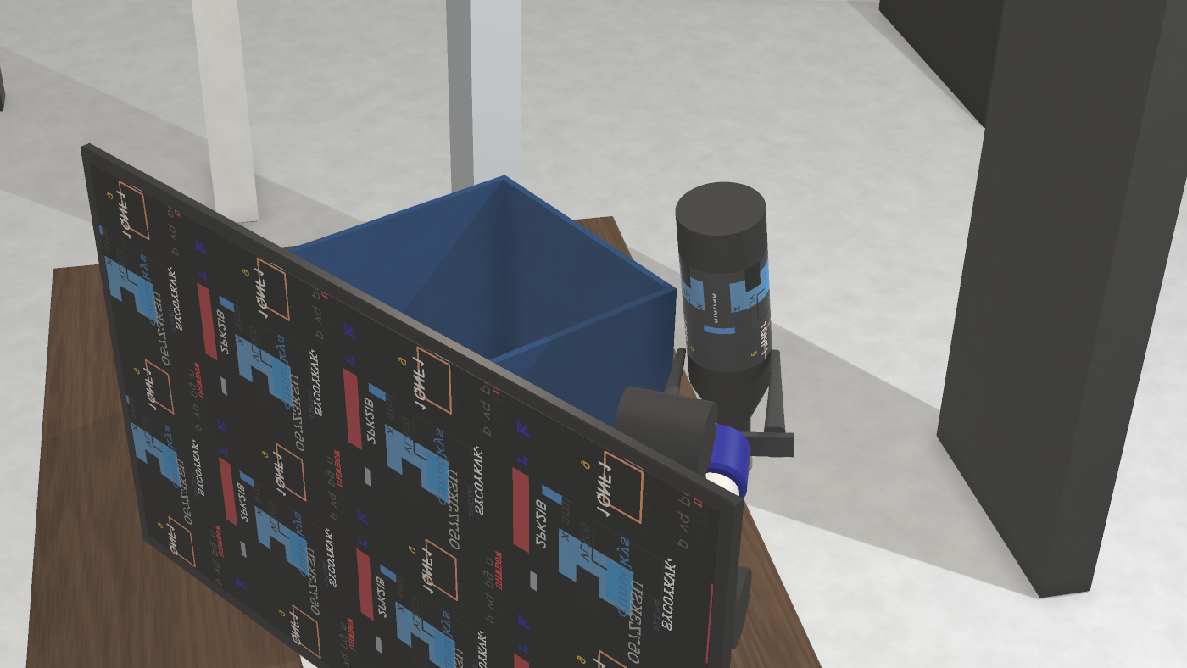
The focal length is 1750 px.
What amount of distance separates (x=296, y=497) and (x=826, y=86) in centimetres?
340.7

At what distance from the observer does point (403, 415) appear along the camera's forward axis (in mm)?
1045

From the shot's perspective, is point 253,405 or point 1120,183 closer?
point 253,405

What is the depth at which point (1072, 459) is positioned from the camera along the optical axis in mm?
2664

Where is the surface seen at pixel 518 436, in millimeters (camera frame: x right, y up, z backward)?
(-42, -57, -974)

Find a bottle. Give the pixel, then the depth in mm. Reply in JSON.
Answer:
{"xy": [726, 297], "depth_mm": 1473}

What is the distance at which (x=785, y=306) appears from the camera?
11.622ft

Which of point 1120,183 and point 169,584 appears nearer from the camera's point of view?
point 169,584

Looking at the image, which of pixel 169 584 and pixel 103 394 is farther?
pixel 103 394

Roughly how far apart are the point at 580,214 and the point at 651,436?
257.3 centimetres

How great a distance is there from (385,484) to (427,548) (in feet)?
0.158

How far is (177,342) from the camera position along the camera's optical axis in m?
1.200

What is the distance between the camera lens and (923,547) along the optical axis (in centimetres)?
292.4

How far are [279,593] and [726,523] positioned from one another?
47.7 cm

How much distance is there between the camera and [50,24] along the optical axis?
4639 millimetres

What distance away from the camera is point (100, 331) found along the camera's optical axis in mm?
1860

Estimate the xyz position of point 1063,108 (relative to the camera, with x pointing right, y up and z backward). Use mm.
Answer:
(690, 332, -2561)

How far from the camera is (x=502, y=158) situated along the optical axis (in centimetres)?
311.4
